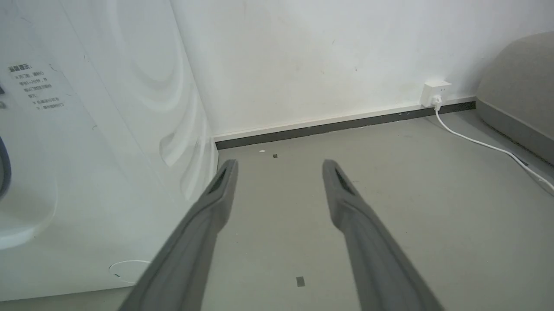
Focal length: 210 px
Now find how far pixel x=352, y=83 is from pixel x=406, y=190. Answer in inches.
17 in.
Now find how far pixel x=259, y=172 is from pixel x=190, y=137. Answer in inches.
11 in.
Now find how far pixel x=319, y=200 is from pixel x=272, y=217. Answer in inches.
6 in.
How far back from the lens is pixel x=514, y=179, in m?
0.62 m.
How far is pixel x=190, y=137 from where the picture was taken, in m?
0.55 m.
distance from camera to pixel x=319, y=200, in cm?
65 cm.
